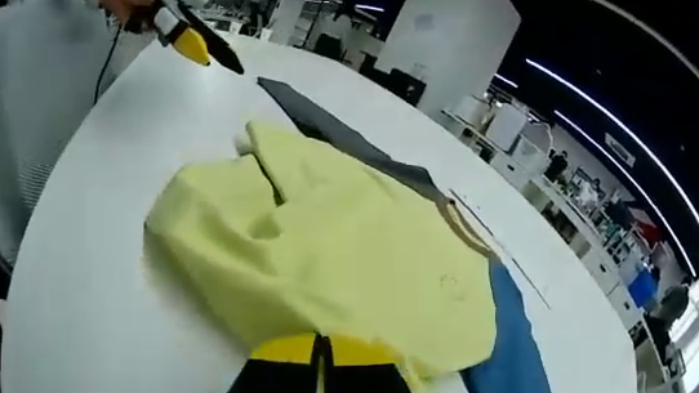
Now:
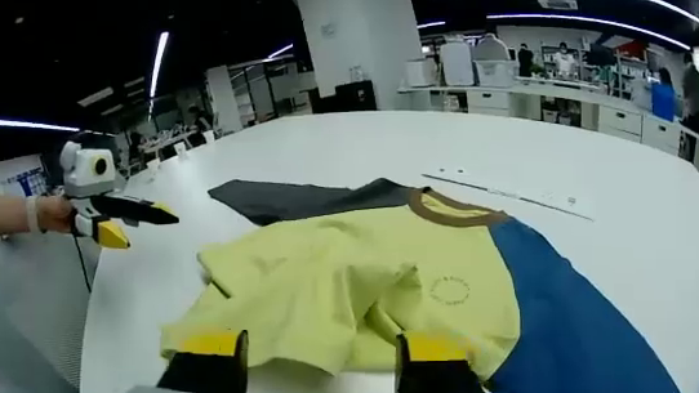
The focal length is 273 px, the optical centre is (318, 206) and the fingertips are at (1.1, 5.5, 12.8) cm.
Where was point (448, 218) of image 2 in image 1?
[463, 234]
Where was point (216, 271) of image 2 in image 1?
[263, 148]
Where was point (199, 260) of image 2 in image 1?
[247, 129]
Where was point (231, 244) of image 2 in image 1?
[281, 132]
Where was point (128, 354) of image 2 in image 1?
[123, 176]
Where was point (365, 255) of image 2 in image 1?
[394, 219]
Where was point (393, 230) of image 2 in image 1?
[420, 214]
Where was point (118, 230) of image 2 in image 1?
[203, 44]
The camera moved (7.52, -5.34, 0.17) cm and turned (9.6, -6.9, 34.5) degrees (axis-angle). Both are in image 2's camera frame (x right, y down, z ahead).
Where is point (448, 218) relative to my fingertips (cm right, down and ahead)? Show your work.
Same point in image 1: (463, 234)
Lens distortion: too large to triangulate
Estimated depth ~ 29.1 cm
Right of the camera ~ 15.0 cm
Down from the camera ~ 1.4 cm
From the fingertips = (right, down, depth) - fingertips = (15.0, 1.4, 29.1) - (1.1, 5.5, 12.8) = (13.9, -4.1, 16.3) cm
Is that point where the fingertips would close? no
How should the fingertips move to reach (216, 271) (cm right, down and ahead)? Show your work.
Same point in image 1: (263, 148)
Lens distortion: too large to triangulate
Estimated depth ~ 27.7 cm
Right of the camera ~ -11.2 cm
Down from the camera ~ 7.1 cm
From the fingertips = (right, down, depth) - fingertips = (-11.2, 7.1, 27.7) - (1.1, 5.5, 12.8) = (-12.3, 1.6, 14.9) cm
Is that point where the fingertips would close? no
